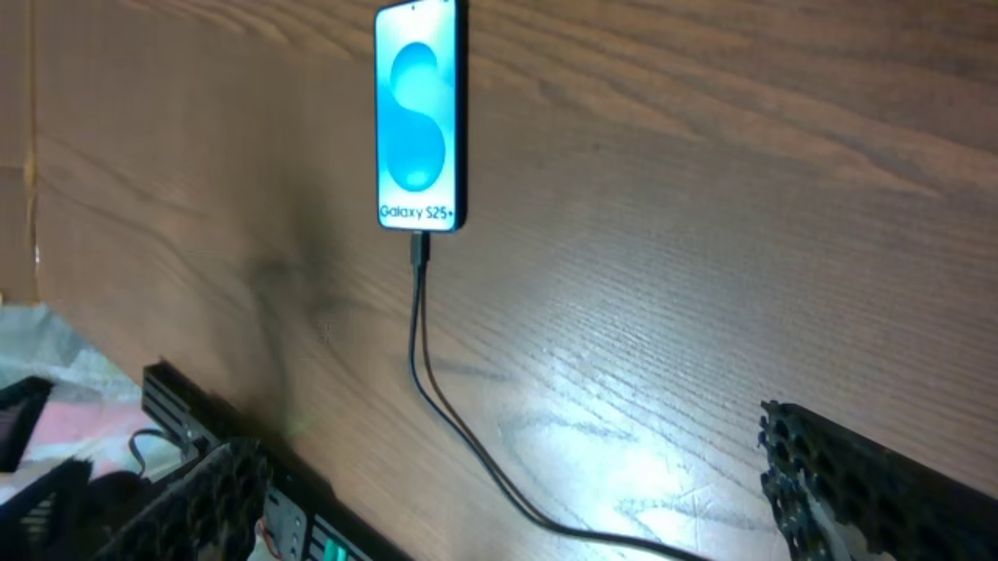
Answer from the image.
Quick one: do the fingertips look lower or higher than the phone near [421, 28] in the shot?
lower
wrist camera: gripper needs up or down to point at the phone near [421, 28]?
up
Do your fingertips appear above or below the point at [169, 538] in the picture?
above
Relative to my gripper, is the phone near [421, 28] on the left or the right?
left
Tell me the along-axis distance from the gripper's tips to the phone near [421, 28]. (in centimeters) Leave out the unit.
30.8
